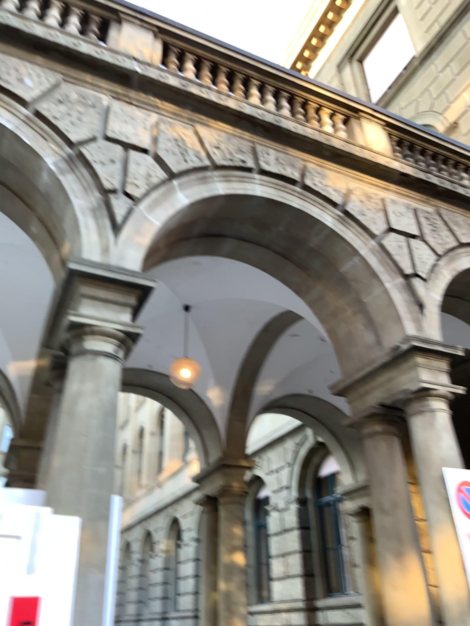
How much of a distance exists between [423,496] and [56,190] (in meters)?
3.83

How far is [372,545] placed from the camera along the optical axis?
16.0ft

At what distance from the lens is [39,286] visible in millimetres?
4434

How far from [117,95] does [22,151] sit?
1.07 metres

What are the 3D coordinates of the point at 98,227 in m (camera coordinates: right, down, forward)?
(-1.02, -0.60, 3.96)

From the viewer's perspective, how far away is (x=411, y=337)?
491cm

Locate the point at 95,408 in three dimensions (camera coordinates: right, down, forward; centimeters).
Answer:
(-85, 62, 322)

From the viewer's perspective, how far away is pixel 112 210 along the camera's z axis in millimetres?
4098

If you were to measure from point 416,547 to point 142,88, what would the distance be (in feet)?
15.2

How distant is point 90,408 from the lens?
3209mm

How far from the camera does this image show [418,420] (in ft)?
14.8

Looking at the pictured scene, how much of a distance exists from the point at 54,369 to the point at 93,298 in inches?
28.8

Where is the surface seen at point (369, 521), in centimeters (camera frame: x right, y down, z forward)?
(128, 202, 496)

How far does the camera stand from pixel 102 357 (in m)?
3.42

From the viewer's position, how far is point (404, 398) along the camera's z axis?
474cm

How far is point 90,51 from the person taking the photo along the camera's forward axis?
450 centimetres
